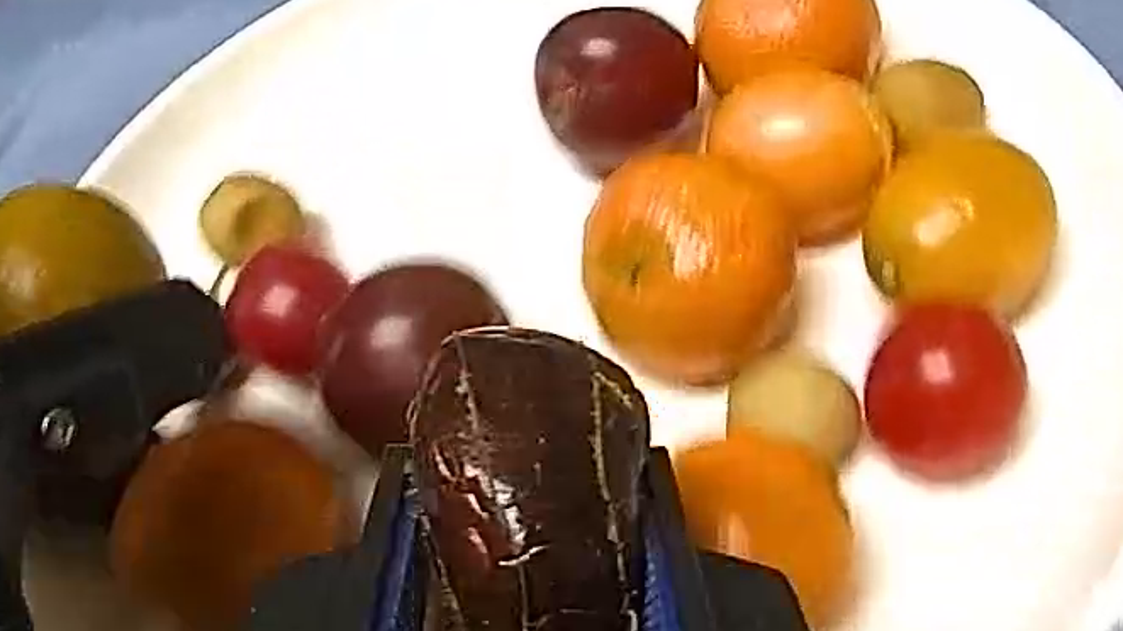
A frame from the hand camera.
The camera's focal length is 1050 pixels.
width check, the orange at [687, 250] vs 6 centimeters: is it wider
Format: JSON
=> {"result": false}
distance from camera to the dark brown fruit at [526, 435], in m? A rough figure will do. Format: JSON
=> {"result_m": 0.11}
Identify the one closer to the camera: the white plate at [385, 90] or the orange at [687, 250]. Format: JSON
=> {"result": "orange"}
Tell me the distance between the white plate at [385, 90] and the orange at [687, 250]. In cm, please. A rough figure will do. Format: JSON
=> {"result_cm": 13}
